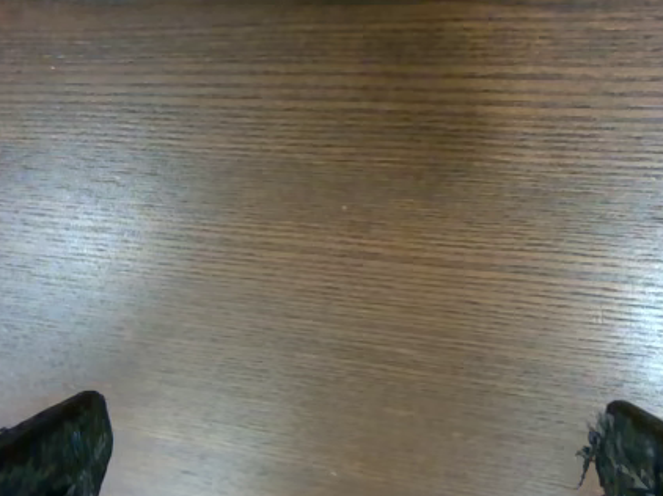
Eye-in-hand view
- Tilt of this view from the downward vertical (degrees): 34
